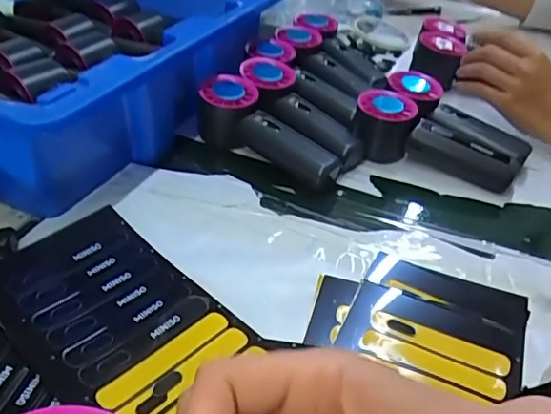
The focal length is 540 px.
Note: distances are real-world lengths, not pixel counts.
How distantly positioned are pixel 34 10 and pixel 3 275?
48.0cm

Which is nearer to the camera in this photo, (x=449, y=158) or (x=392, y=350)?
(x=392, y=350)

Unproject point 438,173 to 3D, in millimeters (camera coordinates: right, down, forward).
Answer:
(155, -32, 511)

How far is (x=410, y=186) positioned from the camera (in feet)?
1.681

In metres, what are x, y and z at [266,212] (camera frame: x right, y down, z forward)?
(-0.008, 0.005, 0.466)

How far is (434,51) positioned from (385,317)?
0.396 m

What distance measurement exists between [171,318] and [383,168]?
260 millimetres

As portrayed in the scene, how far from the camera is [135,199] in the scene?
45.3cm

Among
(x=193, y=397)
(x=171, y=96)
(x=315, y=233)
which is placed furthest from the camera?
(x=171, y=96)

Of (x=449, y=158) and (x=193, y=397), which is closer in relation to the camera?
(x=193, y=397)

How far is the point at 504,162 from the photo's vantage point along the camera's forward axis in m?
0.507

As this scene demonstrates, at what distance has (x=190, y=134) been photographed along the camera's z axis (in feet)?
1.762

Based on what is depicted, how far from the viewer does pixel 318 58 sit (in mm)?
617

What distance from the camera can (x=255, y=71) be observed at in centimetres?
55.0

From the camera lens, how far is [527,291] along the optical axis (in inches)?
16.13

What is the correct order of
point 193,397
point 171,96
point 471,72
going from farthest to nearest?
point 471,72 → point 171,96 → point 193,397

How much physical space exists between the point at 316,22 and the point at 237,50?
5.78 inches

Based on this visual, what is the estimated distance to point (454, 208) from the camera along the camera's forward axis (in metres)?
0.506

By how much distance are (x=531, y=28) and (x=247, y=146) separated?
58.4 cm

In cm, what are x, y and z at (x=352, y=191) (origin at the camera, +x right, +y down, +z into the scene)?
(7.0, -1.4, 49.6)

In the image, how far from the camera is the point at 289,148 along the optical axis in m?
0.498

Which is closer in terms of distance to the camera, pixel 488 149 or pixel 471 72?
pixel 488 149

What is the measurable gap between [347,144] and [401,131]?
0.174ft
